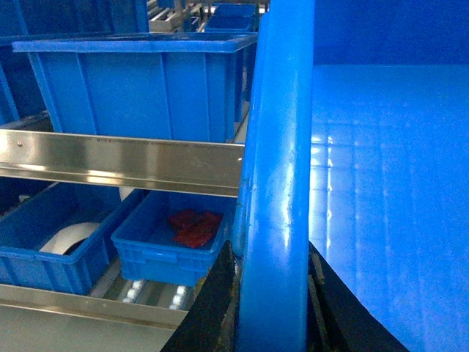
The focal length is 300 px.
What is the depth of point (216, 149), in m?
0.468
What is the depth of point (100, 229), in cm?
94.5
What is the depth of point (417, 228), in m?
0.225
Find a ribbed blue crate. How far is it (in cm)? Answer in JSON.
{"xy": [149, 254], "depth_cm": 88.6}
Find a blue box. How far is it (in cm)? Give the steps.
Location: (143, 86)
Edge pixels: (38, 83), (244, 88)
Apparent size = √((244 − 38)² + (88 − 83)²) = 206 px
True size ≈ 34.2 cm
Distance = focal length × true size ÷ apparent size = 300 × 34.2 ÷ 206 = 49.8 cm
